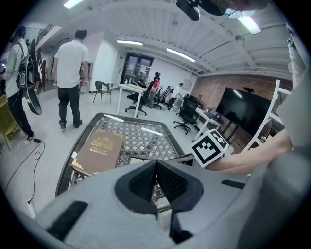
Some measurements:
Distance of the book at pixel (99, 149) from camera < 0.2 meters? No
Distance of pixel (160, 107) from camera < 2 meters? No
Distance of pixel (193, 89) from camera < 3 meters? No
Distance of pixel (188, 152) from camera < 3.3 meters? Yes
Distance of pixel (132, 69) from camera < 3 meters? No
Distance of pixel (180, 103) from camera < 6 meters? Yes
